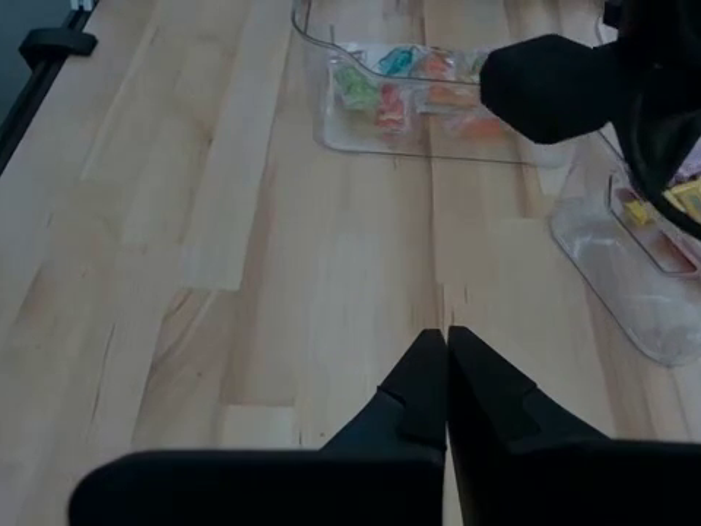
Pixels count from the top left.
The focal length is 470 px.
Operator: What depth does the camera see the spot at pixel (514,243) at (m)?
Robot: It's roughly 0.361 m from the lens.
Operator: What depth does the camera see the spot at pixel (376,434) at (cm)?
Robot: Looks like 6.0 cm.
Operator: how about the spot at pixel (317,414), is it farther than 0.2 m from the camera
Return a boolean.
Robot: True
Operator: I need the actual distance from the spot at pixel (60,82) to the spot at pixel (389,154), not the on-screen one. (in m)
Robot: Roughly 0.299 m.
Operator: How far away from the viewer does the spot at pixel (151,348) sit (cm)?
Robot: Somewhere near 31.2 cm.
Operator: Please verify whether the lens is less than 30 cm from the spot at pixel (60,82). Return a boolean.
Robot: False
